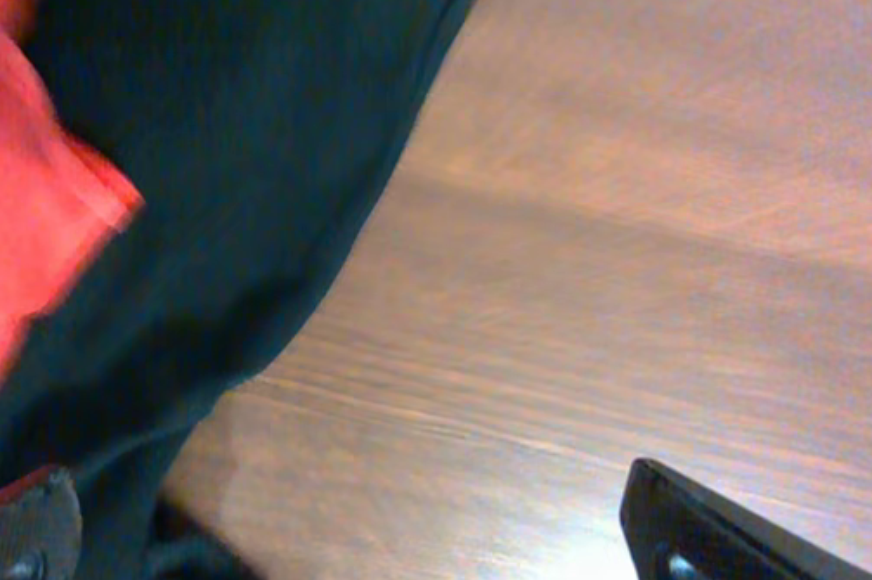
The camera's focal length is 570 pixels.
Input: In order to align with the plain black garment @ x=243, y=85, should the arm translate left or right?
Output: left
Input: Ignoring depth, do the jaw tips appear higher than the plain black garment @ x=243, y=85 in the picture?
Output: no
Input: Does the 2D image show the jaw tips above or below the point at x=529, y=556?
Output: above
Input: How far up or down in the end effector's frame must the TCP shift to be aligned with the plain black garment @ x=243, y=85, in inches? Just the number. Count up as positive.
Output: 1.9
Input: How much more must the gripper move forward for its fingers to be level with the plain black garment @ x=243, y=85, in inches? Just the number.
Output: 6.2
